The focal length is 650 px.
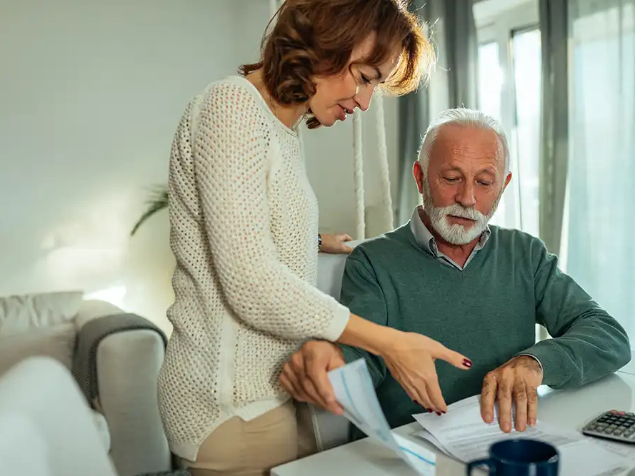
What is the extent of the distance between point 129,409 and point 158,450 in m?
0.19

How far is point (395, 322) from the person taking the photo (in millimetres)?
1456

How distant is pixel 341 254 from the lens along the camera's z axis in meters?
1.65

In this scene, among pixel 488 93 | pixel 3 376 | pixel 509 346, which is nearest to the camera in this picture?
pixel 3 376

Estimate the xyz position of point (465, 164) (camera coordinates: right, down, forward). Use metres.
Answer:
(0.34, -0.17, 1.49)

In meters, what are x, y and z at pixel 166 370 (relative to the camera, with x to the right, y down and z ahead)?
(-0.23, 0.20, 0.99)

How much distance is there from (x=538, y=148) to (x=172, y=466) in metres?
1.92

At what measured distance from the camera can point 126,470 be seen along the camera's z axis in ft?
7.78

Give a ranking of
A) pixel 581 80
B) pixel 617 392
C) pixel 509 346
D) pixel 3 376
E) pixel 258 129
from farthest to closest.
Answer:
1. pixel 581 80
2. pixel 509 346
3. pixel 617 392
4. pixel 258 129
5. pixel 3 376

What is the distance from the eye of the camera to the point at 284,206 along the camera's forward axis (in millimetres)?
947

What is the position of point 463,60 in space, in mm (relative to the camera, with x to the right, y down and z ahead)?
(673, -818, 2976)

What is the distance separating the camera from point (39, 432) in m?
0.62

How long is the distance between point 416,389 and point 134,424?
69.1 inches

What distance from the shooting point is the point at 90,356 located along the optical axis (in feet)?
7.89

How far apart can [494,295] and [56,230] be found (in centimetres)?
246

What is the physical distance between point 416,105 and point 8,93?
1.97 meters

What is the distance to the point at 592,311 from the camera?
141 centimetres

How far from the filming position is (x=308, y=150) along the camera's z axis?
382cm

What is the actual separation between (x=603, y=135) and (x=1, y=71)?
270cm

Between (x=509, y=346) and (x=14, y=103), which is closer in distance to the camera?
(x=509, y=346)

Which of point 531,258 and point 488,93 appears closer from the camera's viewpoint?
point 531,258

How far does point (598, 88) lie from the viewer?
8.10ft

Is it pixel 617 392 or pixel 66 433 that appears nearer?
pixel 66 433
